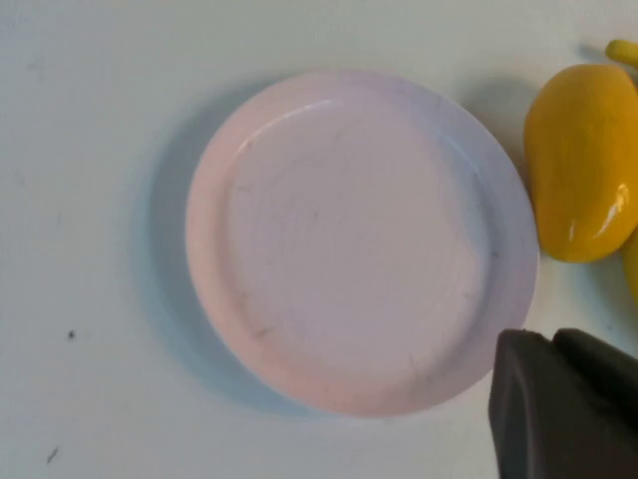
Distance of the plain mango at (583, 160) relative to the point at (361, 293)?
13.2 centimeters
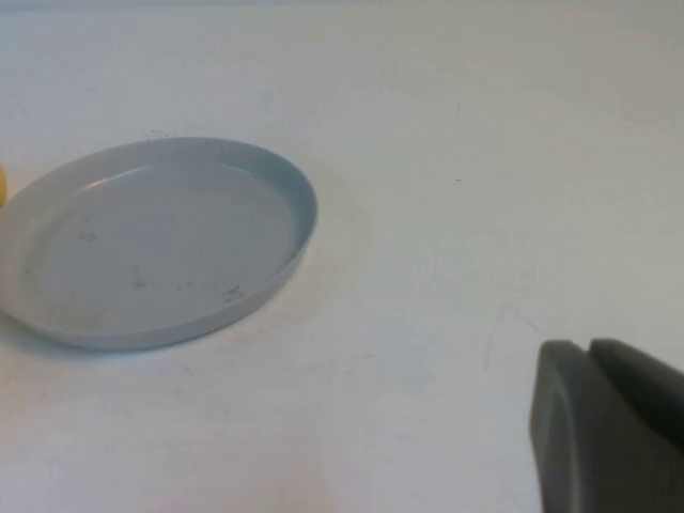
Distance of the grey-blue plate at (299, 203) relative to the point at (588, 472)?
31.1 centimeters
